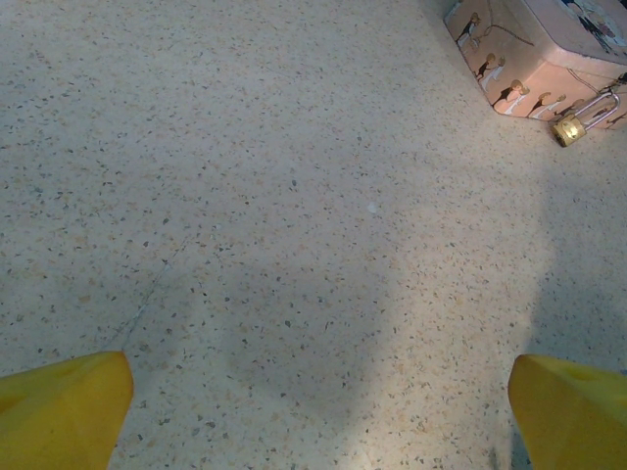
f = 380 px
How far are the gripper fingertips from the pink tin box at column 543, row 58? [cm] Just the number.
41.8

